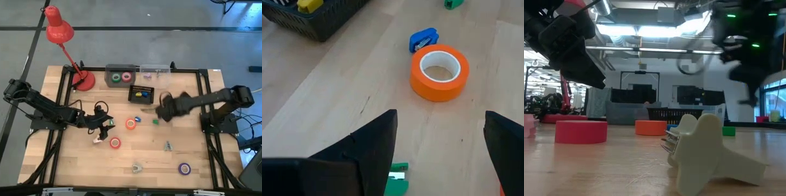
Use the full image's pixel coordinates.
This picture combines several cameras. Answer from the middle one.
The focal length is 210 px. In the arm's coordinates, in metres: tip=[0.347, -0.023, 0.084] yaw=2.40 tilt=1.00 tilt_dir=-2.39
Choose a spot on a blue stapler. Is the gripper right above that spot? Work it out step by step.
Blue stapler: at (423, 38)
Spot straight below the gripper: (419, 167)
Gap right in the picture ≈ 0.000 m
Gap up in the picture ≈ 0.144 m
Picture right, in the arm's axes = (cos(yaw), sin(yaw)) = (cos(2.40), sin(2.40)) = (-0.737, 0.675)
Picture up, in the arm's axes = (-sin(yaw), cos(yaw)) = (-0.675, -0.737)
Move = gap right × picture right + gap up × picture up = 0.000 × (-0.737, 0.675) + 0.144 × (-0.675, -0.737) = (-0.097, -0.106) m
Target = tip + move = (0.347, -0.023) + (-0.097, -0.106) = (0.250, -0.129) m
Distance to move = √((-0.097)² + (-0.106)²) = 0.144 m
Lined up (within 0.02 m)? 0.144 ≥ 0.02, so no
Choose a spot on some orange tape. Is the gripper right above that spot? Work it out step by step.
Orange tape: at (438, 72)
Spot straight below the gripper: (419, 167)
Gap right in the picture ≈ 0.020 m
Gap up in the picture ≈ 0.107 m
Picture right, in the arm's axes = (cos(yaw), sin(yaw)) = (cos(2.40), sin(2.40)) = (-0.737, 0.675)
Picture up, in the arm's axes = (-sin(yaw), cos(yaw)) = (-0.675, -0.737)
Move = gap right × picture right + gap up × picture up = 0.020 × (-0.737, 0.675) + 0.107 × (-0.675, -0.737) = (-0.087, -0.065) m
Target = tip + move = (0.347, -0.023) + (-0.087, -0.065) = (0.260, -0.088) m
Distance to move = √((-0.087)² + (-0.065)²) = 0.109 m
Lined up (within 0.02 m)? 0.109 ≥ 0.02, so no
